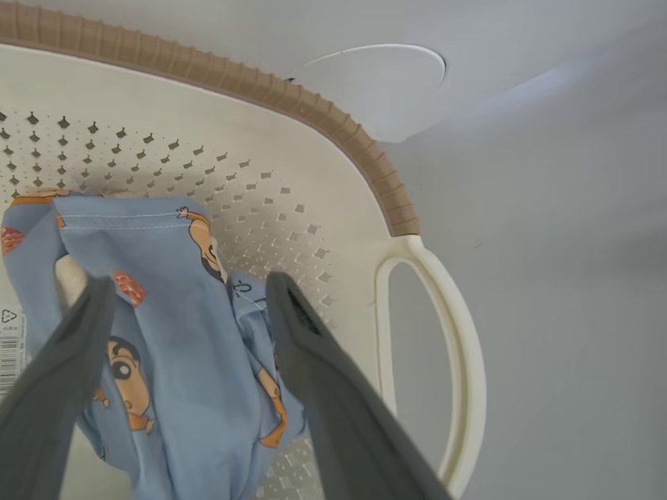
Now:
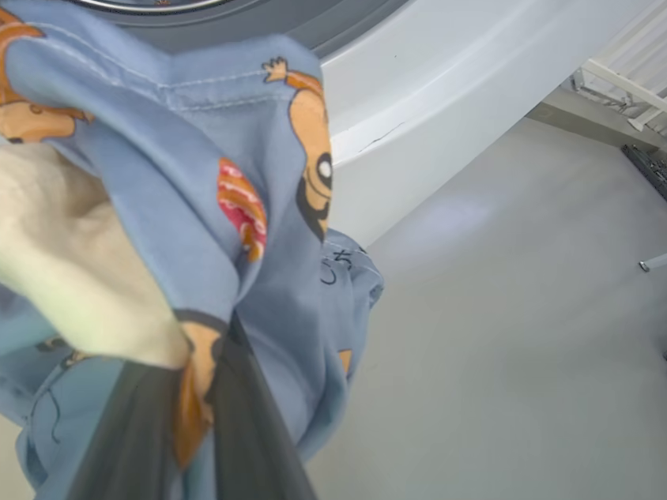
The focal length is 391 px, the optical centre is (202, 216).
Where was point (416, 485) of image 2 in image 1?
[503, 412]
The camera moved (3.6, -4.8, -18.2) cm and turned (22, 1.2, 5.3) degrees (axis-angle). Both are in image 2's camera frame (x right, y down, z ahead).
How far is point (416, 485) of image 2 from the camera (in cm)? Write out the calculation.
Match in image 1: (503, 412)
Lens distortion: too large to triangulate
Depth by eye ≈ 44.0 cm
